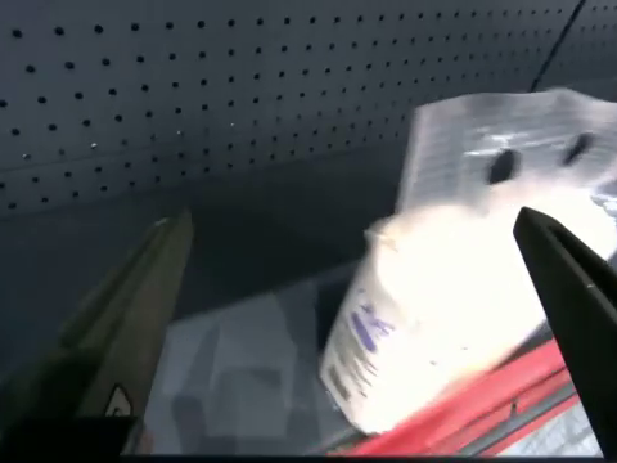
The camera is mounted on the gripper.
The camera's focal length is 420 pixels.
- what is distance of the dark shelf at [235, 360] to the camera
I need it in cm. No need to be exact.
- roughly 32 cm
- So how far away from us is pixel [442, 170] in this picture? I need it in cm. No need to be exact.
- roughly 18 cm
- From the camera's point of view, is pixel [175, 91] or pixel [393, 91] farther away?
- pixel [393, 91]
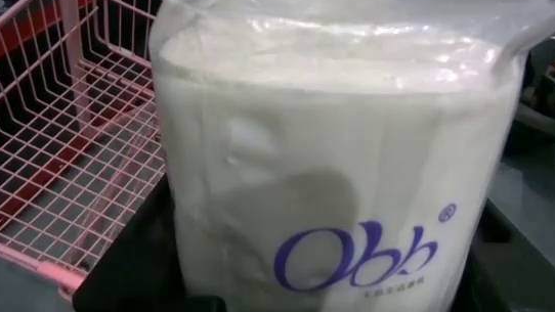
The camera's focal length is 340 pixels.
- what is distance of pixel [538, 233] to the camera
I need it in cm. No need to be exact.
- roughly 120 cm
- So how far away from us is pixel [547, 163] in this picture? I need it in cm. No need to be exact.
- roughly 140 cm
